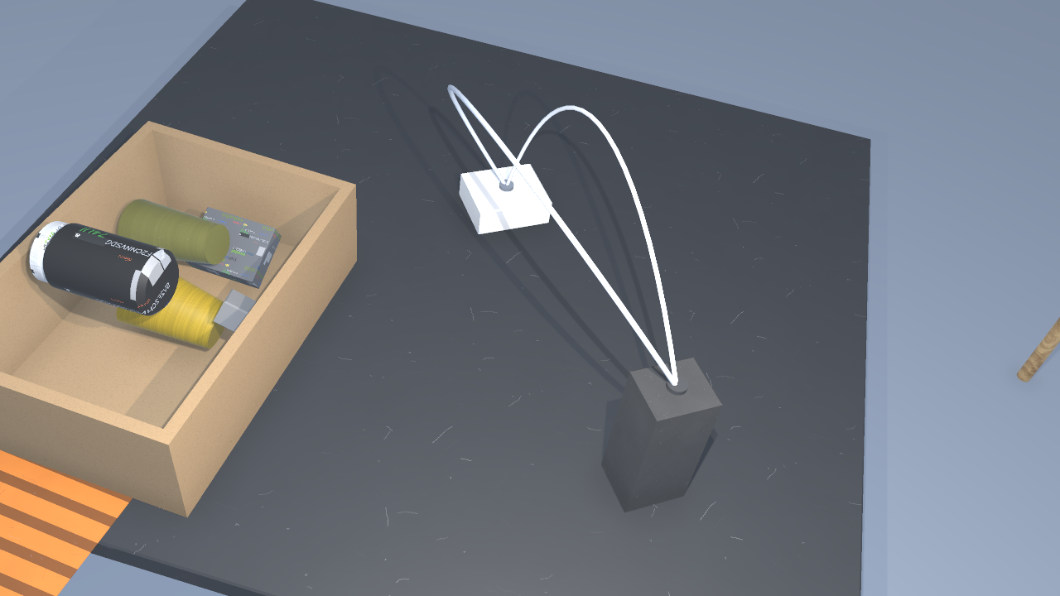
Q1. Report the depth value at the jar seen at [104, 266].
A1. 93.5 centimeters

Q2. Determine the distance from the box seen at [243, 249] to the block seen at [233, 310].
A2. 14.2 centimeters

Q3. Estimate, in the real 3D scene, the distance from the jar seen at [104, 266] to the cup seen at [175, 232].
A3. 15.0 centimeters

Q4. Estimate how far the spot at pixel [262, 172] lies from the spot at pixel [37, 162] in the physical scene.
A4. 131.1 centimeters

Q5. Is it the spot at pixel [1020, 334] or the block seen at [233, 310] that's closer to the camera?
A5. The block seen at [233, 310]

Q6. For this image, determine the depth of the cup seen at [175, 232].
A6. 107.8 centimeters

